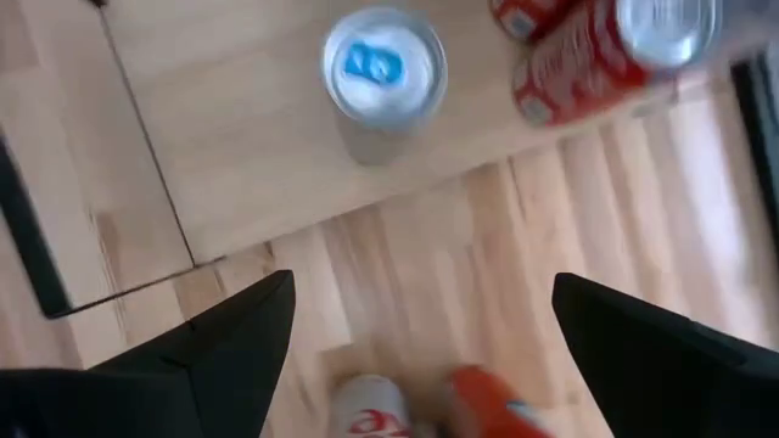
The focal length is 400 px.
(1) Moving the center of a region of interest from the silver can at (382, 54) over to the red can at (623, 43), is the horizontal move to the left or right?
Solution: Right
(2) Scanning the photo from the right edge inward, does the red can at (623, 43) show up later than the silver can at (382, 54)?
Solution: No
